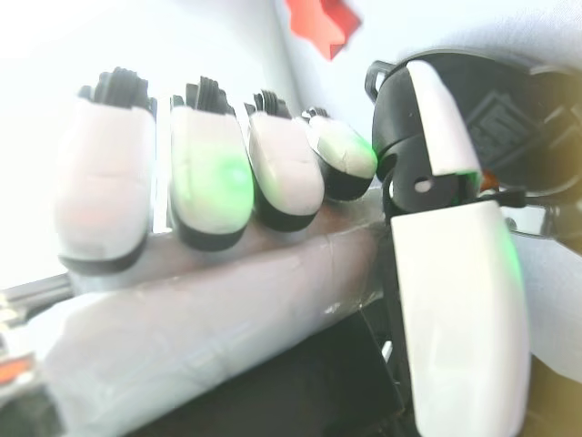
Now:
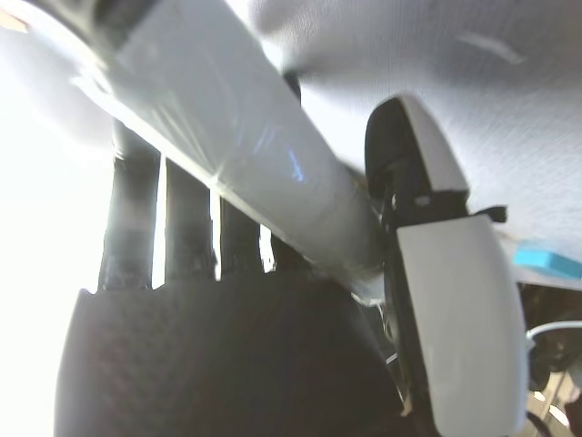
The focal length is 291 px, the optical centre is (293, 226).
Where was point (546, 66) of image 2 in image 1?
out of view
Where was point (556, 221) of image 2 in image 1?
out of view
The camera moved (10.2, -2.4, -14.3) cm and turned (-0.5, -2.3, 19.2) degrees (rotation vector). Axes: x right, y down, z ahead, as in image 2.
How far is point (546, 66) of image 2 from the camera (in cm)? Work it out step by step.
In image 1: out of view, so can't triangulate
Depth ≈ 8.3 cm
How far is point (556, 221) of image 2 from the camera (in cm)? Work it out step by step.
In image 1: out of view, so can't triangulate
Depth ≈ 18.5 cm
